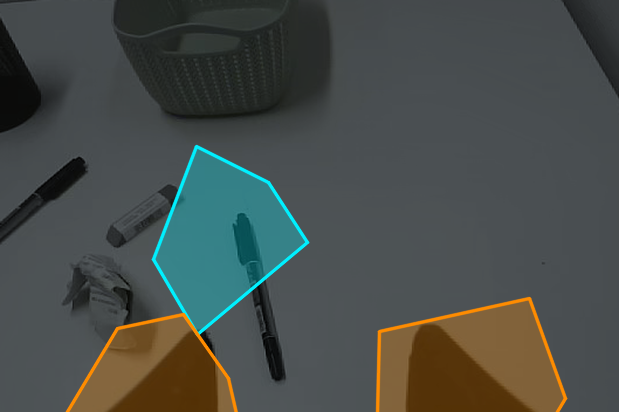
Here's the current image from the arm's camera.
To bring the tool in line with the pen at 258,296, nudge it left.
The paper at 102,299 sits 29.3 cm from the gripper's fingertips.
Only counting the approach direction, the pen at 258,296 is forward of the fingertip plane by 24.6 cm.
